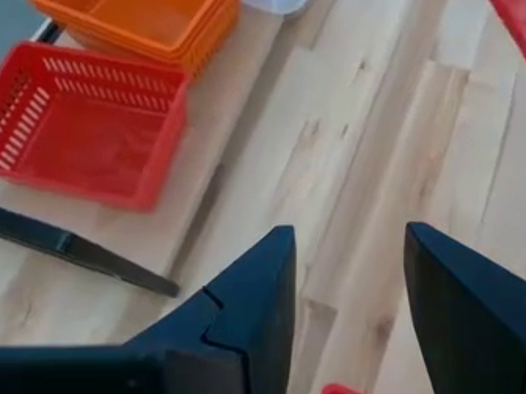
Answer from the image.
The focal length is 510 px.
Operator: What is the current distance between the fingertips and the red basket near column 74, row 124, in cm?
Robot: Approx. 40.3 cm.
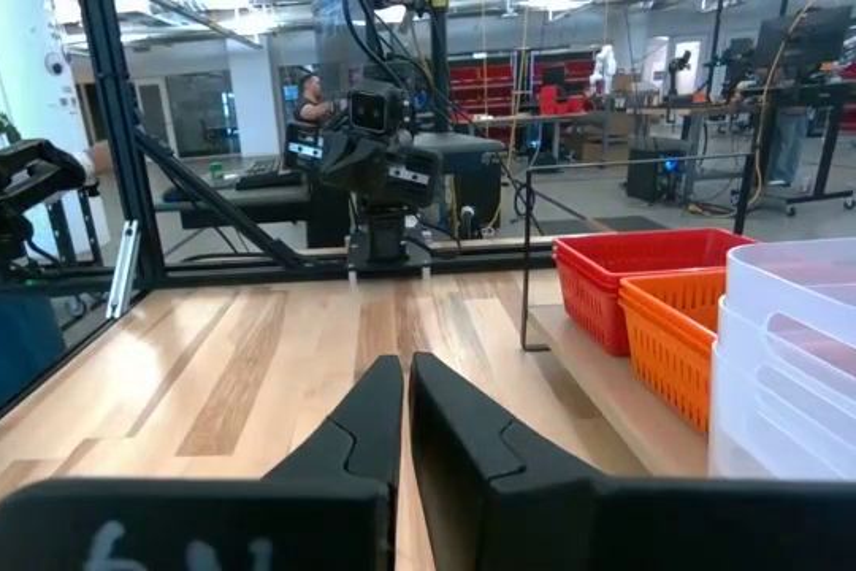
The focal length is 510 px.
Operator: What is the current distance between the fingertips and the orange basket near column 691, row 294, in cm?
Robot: Approx. 34.6 cm.
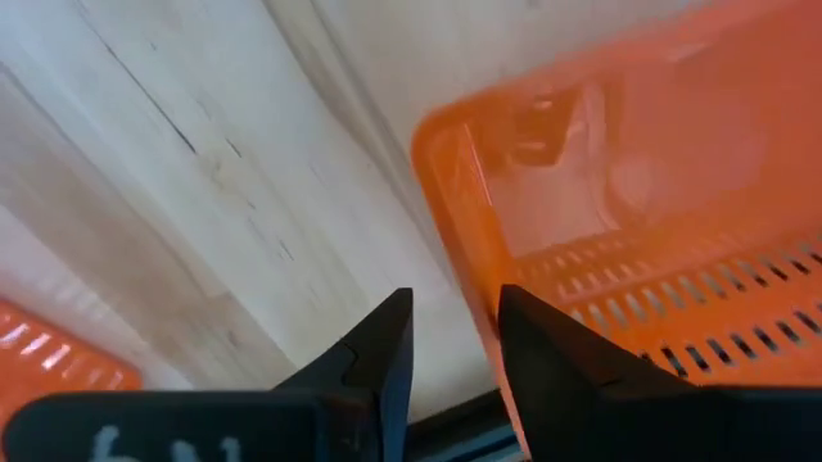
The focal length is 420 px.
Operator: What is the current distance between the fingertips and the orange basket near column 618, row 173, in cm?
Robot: Approx. 8.5 cm.
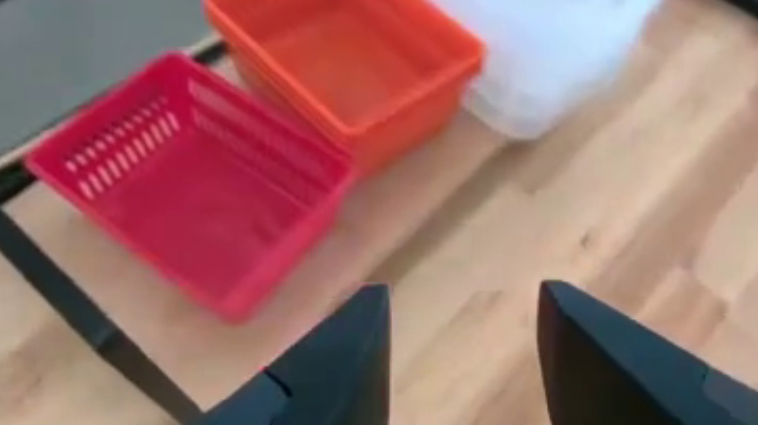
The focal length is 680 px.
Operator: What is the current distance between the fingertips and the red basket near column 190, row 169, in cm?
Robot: Approx. 37.4 cm.
